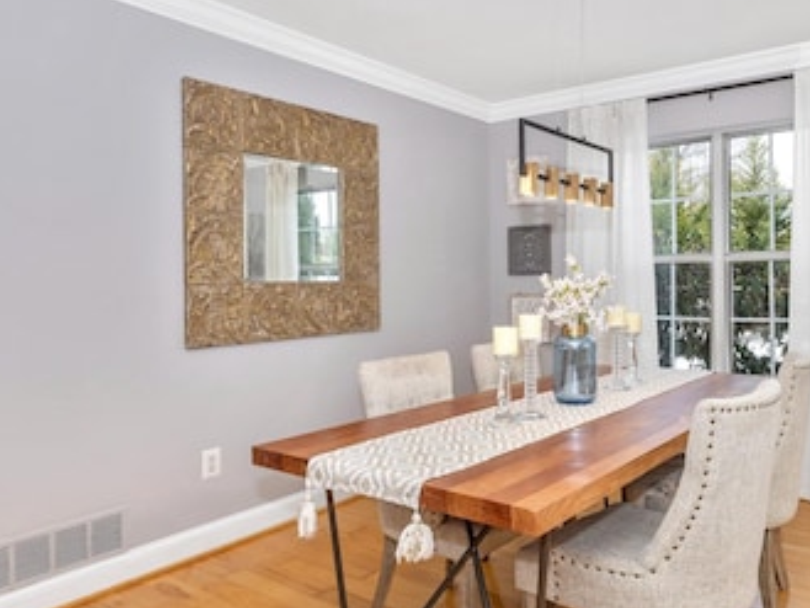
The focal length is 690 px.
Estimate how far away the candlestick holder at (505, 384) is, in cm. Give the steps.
Opposite edges: (504, 355), (504, 420)
Physical size ≈ 22.6 cm
Size in the image = 420 - 355 = 65 px
Depth = focal length · physical size / size in the image = 690 · 22.6 / 65 = 239.9 cm
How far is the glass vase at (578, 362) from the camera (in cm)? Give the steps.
Opposite edges: (568, 327), (567, 405)
Physical size ≈ 28.2 cm
Size in the image = √((568 - 567)² + (405 - 327)²) = 78 px
Depth = focal length · physical size / size in the image = 690 · 28.2 / 78 = 249.5 cm
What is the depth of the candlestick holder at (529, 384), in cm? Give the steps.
Opposite edges: (531, 339), (530, 419)
Physical size ≈ 26.9 cm
Size in the image = √((531 - 530)² + (419 - 339)²) = 80 px
Depth = focal length · physical size / size in the image = 690 · 26.9 / 80 = 232.0 cm
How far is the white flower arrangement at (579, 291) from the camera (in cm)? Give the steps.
Opposite edges: (574, 256), (574, 336)
Physical size ≈ 28.0 cm
Size in the image = 336 - 256 = 80 px
Depth = focal length · physical size / size in the image = 690 · 28.0 / 80 = 241.5 cm
